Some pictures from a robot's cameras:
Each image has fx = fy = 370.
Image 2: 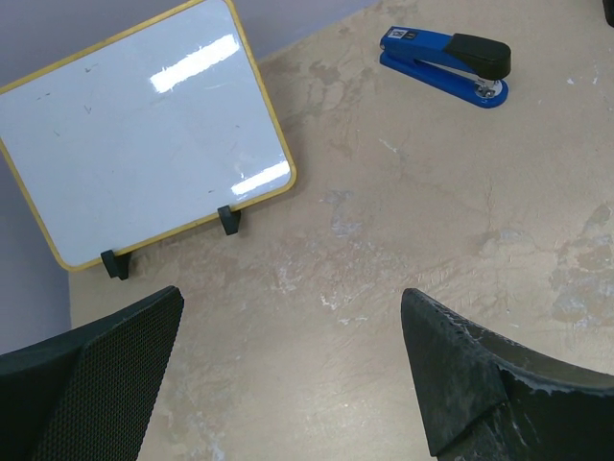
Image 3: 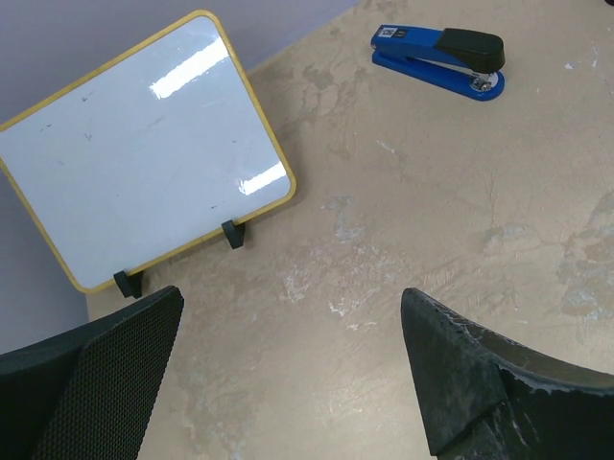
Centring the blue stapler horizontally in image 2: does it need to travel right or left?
Left.
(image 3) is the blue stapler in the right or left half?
Right.
